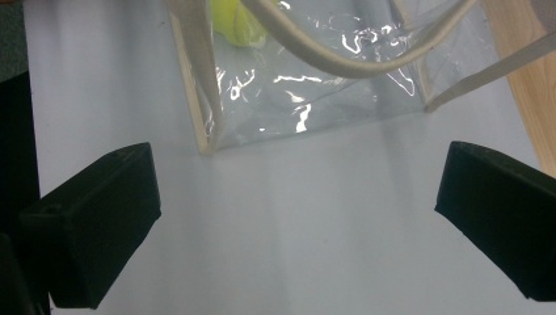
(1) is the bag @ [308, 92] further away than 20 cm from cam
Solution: yes
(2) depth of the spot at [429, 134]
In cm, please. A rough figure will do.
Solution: Its depth is about 30 cm.
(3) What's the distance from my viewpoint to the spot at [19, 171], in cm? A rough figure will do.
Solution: About 33 cm from the camera.
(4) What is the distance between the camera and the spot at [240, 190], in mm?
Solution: I'd estimate 276 mm.
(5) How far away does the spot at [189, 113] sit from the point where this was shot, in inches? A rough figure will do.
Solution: I'd estimate 11 in.
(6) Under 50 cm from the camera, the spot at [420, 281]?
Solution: yes
